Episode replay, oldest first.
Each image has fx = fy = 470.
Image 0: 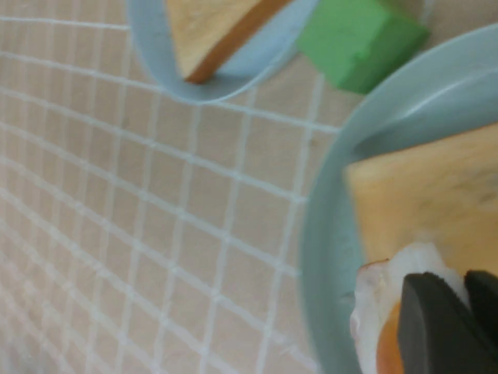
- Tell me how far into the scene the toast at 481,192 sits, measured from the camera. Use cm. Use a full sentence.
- In camera coordinates, the toast at 481,192 has a depth of 17.2 cm.
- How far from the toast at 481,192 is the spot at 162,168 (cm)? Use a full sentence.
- Measured point to point, the spot at 162,168 and the toast at 481,192 are 23.5 cm apart.
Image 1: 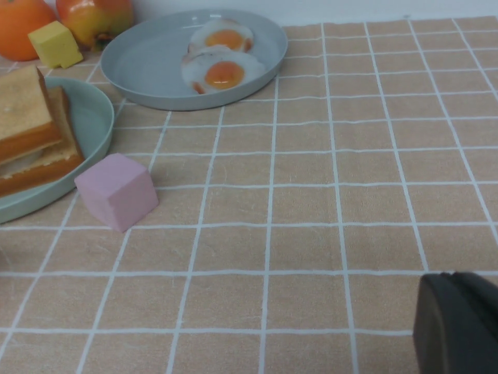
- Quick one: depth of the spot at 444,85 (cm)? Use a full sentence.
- The camera sees the spot at 444,85 at a depth of 42.5 cm.
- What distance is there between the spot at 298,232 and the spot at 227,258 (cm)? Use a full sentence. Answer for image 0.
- The real-world distance between the spot at 298,232 and the spot at 227,258 is approximately 6.2 cm.
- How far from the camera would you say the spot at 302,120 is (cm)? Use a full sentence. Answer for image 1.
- The picture puts the spot at 302,120 at a depth of 40.4 cm.
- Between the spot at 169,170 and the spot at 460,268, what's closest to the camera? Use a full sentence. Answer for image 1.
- Comparing how far the spot at 169,170 and the spot at 460,268 are from the camera, the nearer is the spot at 460,268.
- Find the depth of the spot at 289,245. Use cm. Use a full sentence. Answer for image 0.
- The distance between the camera and the spot at 289,245 comes out to 26.5 cm.
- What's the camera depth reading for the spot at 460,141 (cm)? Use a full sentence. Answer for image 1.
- The camera is separated from the spot at 460,141 by 36.5 cm.
